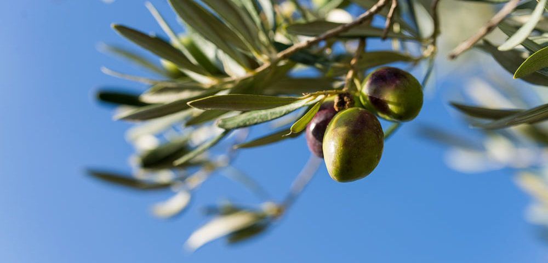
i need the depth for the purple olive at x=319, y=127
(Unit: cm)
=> 25.7 centimetres
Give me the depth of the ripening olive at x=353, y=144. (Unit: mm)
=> 231 millimetres
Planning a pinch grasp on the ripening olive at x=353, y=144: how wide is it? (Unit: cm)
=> 1.7 centimetres
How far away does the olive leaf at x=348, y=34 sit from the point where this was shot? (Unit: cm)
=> 29.9 centimetres
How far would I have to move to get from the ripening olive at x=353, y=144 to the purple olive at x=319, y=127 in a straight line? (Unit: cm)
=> 2.7 centimetres
